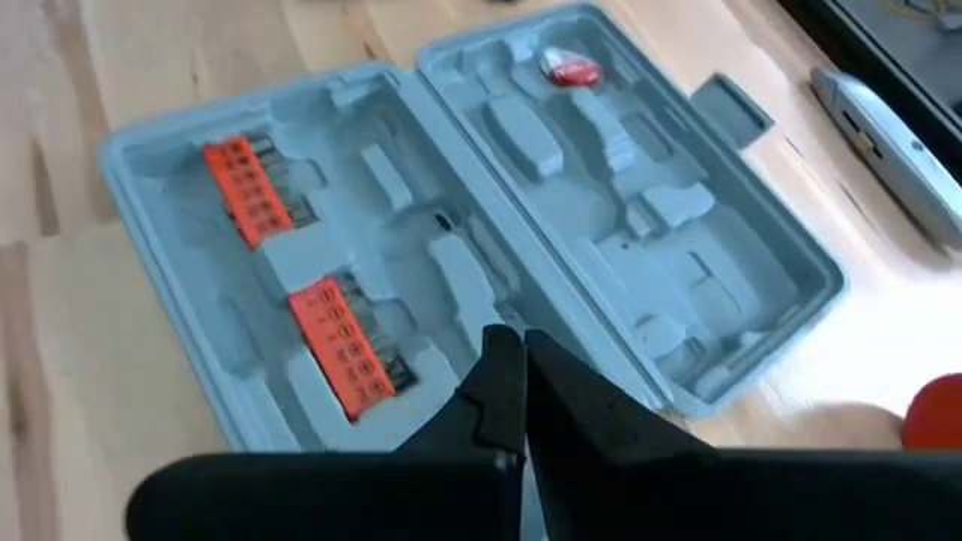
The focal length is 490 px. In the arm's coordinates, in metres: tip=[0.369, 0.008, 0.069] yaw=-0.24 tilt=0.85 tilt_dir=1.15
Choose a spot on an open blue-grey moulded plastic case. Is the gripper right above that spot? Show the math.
Open blue-grey moulded plastic case: at (450, 286)
Going straight down, the gripper lands at: (462, 420)
Gap right in the image ≈ -0.009 m
Gap up in the image ≈ 0.045 m
Image right, in the arm's axes = (cos(yaw), sin(yaw)) = (cos(-0.24), sin(-0.24)) = (0.971, -0.238)
Image up, in the arm's axes = (-sin(yaw), cos(yaw)) = (0.238, 0.971)
Move = gap right × image right + gap up × image up = -0.009 × (0.971, -0.238) + 0.045 × (0.238, 0.971) = (0.002, 0.046) m
Goal = tip + move = (0.369, 0.008) + (0.002, 0.046) = (0.371, 0.054) m
Distance to move = √(0.002² + 0.046²) = 0.046 m
Lined up (within 0.02 m)? 0.046 ≥ 0.02, so no
